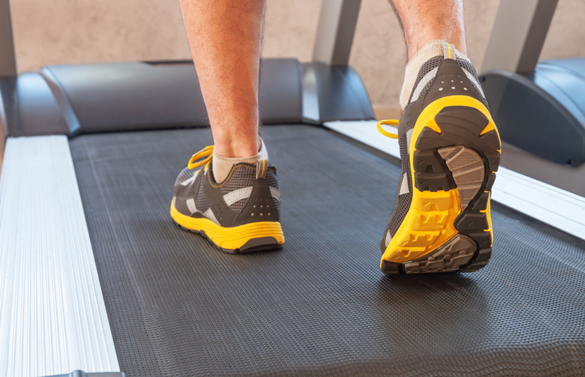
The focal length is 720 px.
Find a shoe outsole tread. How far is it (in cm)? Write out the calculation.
Position in the image: (446, 179)
Opposite edges: (439, 271), (466, 106)
Apparent size = √((466 − 439)² + (271 − 106)²) = 167 px
Physical size ≈ 18.9 cm
Depth = focal length × physical size / apparent size = 720 × 18.9 / 167 = 81.5 cm
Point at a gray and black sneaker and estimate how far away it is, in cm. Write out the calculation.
Position in the image: (443, 172)
Opposite edges: (434, 271), (453, 47)
Apparent size = √((453 − 434)² + (271 − 47)²) = 225 px
Physical size ≈ 25.7 cm
Depth = focal length × physical size / apparent size = 720 × 25.7 / 225 = 82.2 cm
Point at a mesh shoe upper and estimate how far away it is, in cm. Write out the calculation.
Position in the image: (423, 95)
Opposite edges: (380, 246), (451, 59)
Apparent size = √((451 − 380)² + (246 − 59)²) = 200 px
Physical size ≈ 23.1 cm
Depth = focal length × physical size / apparent size = 720 × 23.1 / 200 = 83.2 cm
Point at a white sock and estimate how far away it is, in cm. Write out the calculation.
Position in the image: (419, 63)
Opposite edges: (400, 106), (442, 40)
Apparent size = √((442 − 400)² + (106 − 40)²) = 78 px
Physical size ≈ 9.2 cm
Depth = focal length × physical size / apparent size = 720 × 9.2 / 78 = 84.9 cm
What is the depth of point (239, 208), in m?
1.012
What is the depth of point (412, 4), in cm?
86.5
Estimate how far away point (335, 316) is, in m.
0.847
